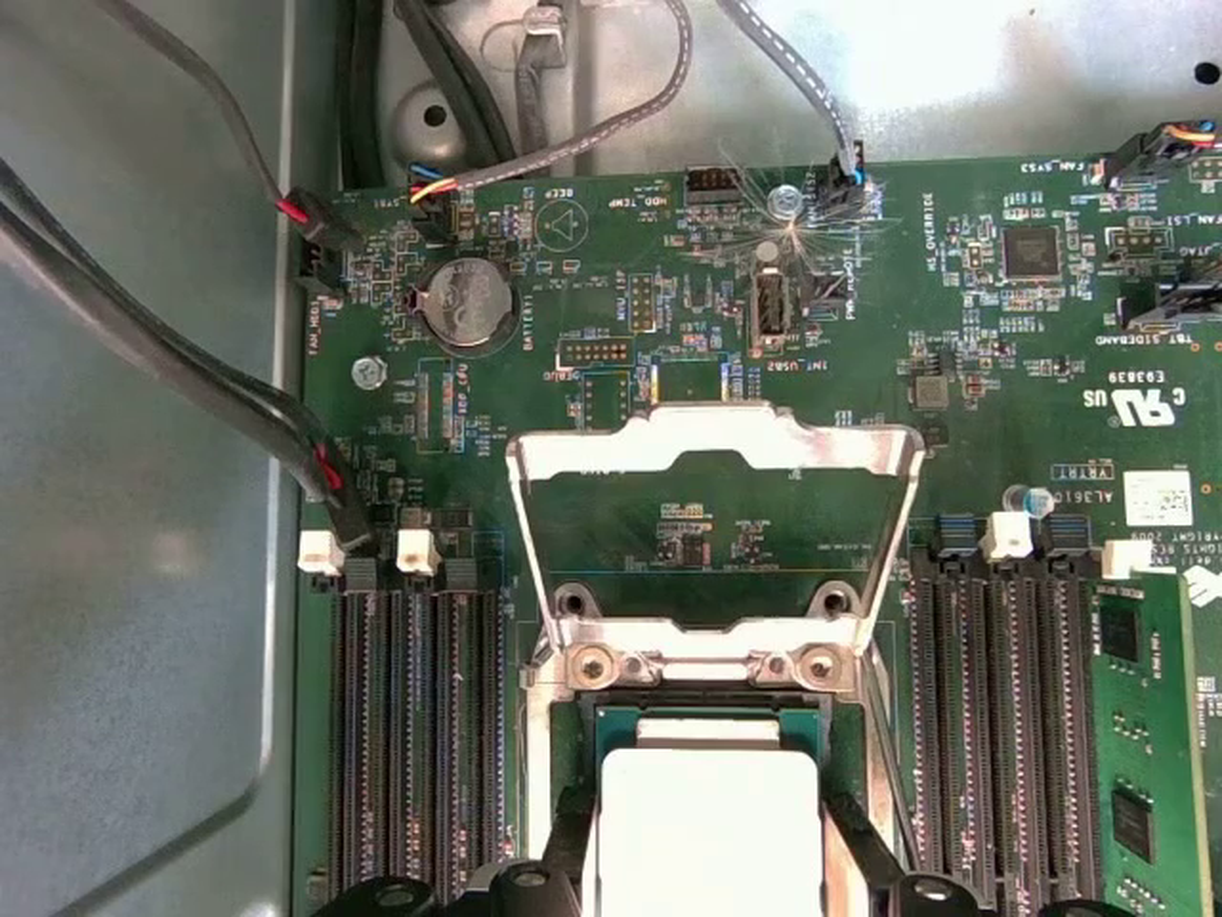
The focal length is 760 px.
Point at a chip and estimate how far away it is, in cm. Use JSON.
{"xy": [1028, 247], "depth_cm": 16.2}
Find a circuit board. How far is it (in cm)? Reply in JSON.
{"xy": [961, 306], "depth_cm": 16.2}
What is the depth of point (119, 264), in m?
0.121
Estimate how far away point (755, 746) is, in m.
0.144
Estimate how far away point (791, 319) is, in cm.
16.5
